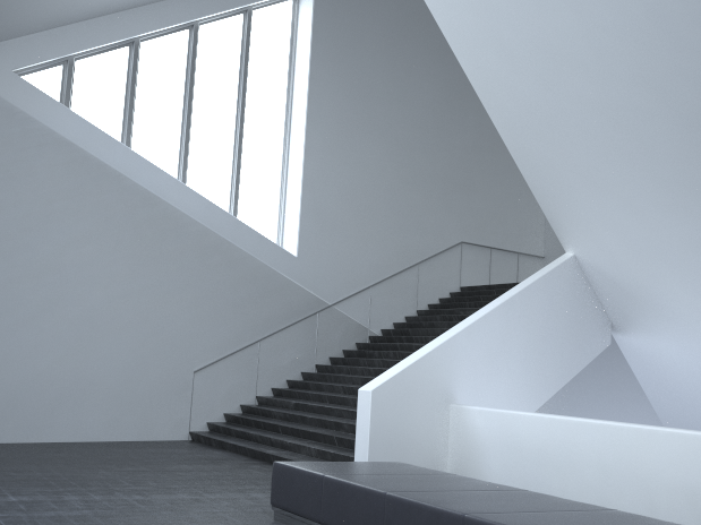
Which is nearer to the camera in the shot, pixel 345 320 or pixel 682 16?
pixel 682 16

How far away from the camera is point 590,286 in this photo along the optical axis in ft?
59.3

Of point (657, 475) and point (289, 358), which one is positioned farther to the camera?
point (289, 358)

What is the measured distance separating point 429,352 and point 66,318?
6811 millimetres

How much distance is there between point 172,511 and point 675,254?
27.2 ft

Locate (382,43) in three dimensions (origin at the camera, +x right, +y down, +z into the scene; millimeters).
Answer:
(727, -5015, 22803)

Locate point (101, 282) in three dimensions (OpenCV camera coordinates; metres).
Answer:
(-4.37, 0.34, 17.78)

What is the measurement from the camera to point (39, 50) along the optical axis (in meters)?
17.1

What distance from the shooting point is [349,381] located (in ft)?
62.2

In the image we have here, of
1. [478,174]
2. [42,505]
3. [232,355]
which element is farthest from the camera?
[478,174]

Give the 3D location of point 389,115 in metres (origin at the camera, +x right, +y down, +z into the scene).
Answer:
(0.88, -3.36, 22.88)

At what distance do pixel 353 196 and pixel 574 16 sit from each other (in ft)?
34.8

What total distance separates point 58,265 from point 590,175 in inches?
353

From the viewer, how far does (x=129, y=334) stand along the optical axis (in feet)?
59.5

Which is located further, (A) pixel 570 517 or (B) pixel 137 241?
(B) pixel 137 241

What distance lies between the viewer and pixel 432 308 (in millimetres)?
23430

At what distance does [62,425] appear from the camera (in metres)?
17.2

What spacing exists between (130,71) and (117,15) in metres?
1.17

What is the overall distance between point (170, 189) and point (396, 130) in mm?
6352

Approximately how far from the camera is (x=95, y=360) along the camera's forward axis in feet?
58.0

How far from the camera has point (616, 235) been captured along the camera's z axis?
51.5 feet

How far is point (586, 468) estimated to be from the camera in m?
11.7

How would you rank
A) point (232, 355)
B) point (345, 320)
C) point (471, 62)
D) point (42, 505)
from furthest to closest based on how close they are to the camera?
point (345, 320) → point (232, 355) → point (471, 62) → point (42, 505)
